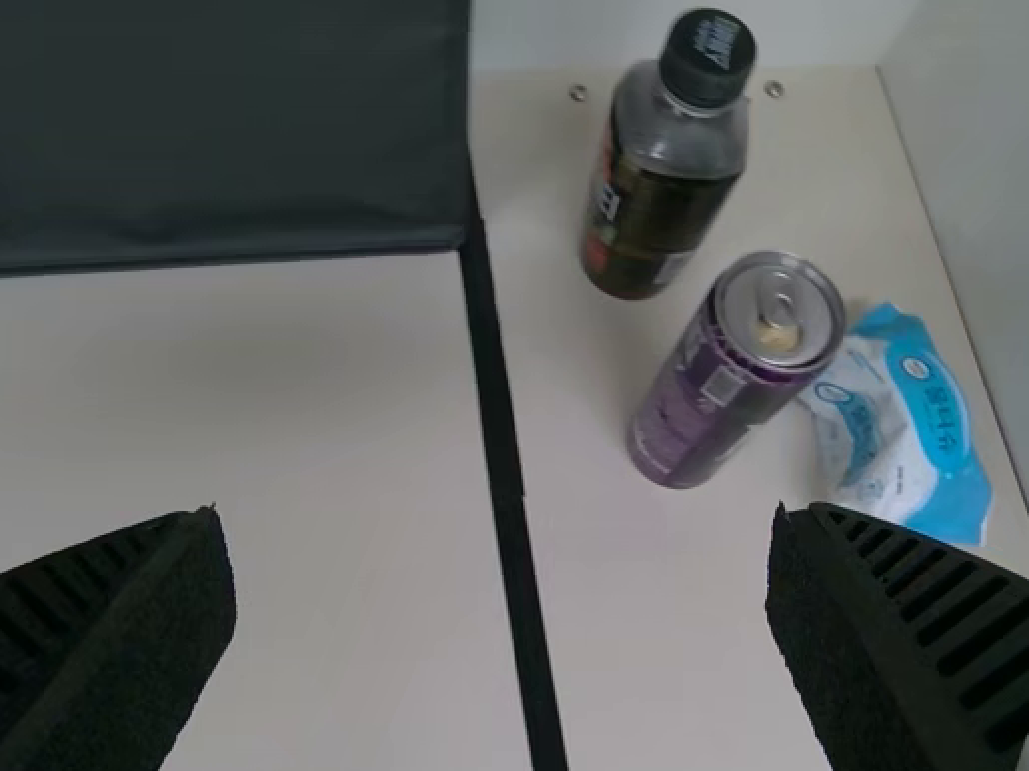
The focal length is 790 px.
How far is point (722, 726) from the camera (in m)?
0.41
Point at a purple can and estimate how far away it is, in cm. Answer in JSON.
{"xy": [766, 330], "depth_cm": 31.1}
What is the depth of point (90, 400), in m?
0.42
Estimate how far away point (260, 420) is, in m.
0.42
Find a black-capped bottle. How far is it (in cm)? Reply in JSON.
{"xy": [672, 150], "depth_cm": 36.3}
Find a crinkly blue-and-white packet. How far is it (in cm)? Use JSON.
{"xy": [896, 438], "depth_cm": 39.5}
